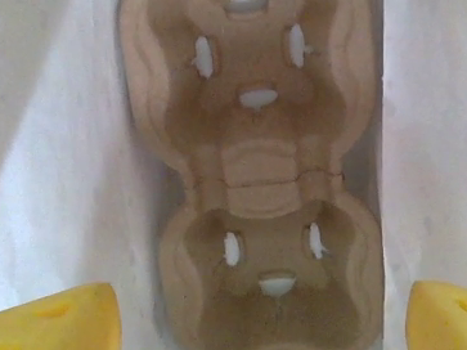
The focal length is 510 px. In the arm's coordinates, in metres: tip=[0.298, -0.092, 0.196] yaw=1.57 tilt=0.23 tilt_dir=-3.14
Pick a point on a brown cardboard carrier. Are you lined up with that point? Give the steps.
Brown cardboard carrier: pixel (254, 147)
Where the gripper would land: (261, 129)
Gap right in the image ~ -0.004 m
Gap up in the image ~ -0.007 m
Image right, in the arm's axes = (cos(yaw), sin(yaw)) = (cos(1.57), sin(1.57)) = (0.001, 1.000)
Image up, in the arm's axes = (-sin(yaw), cos(yaw)) = (-1.000, 0.001)
Move = gap right * image right + gap up * image up = -0.004 * (0.001, 1.000) + (-0.007) * (-1.000, 0.001) = (0.007, -0.004) m
Target = tip + move = (0.298, -0.092) + (0.007, -0.004) = (0.305, -0.096) m
Length of the move = sqrt(0.007**2 + (-0.004)**2) = 0.008 m
Lined up (within 0.02 m)? 0.008 < 0.02, so yes
